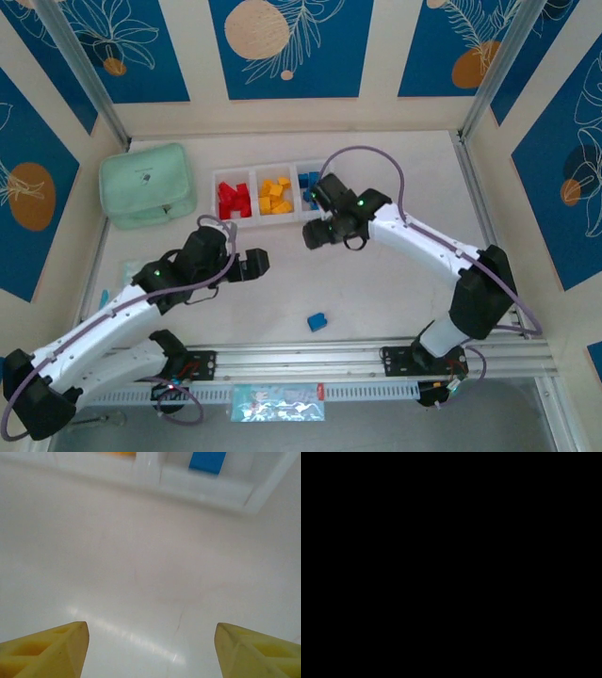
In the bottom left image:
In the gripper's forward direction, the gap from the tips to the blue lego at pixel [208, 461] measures 15 cm.
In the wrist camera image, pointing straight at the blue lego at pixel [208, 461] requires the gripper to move up.
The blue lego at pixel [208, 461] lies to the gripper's right.
